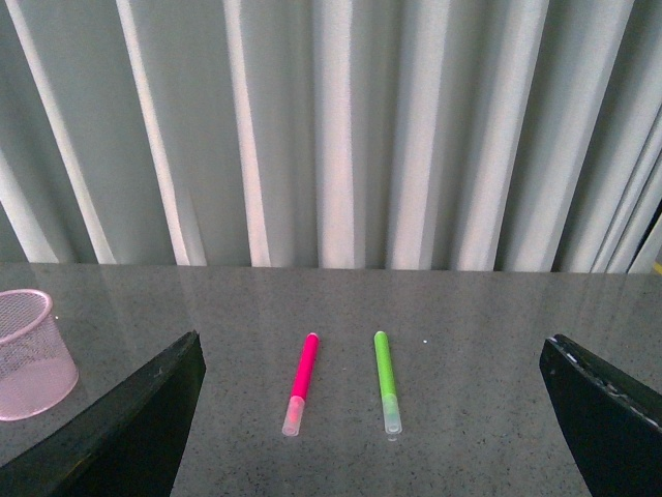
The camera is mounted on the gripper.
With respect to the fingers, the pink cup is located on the left.
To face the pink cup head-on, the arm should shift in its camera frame down.
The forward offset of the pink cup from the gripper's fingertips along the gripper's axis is 20.8 cm.
